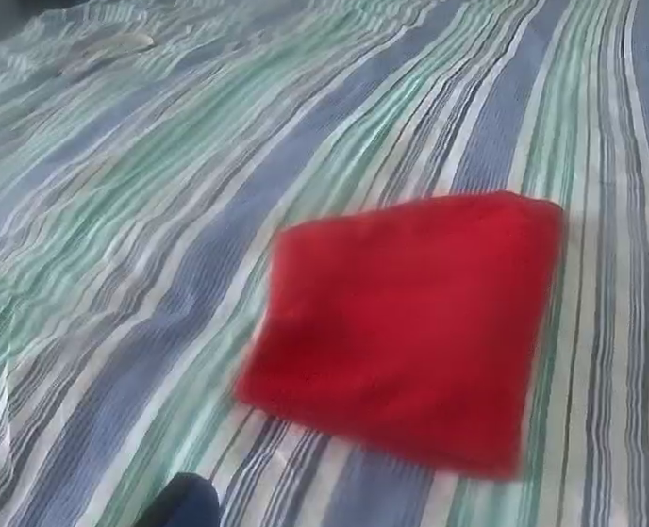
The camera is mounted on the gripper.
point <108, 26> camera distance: 115 cm.
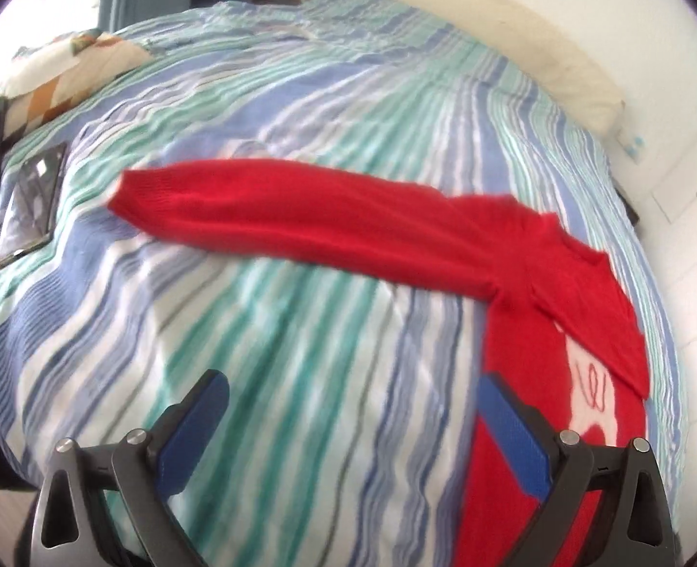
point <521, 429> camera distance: 7 cm.
